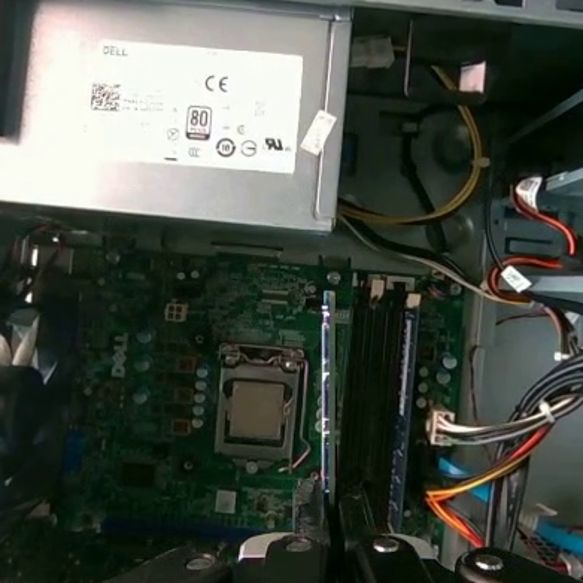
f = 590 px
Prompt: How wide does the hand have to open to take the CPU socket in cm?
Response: 5.0 cm

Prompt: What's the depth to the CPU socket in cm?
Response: 34.3 cm

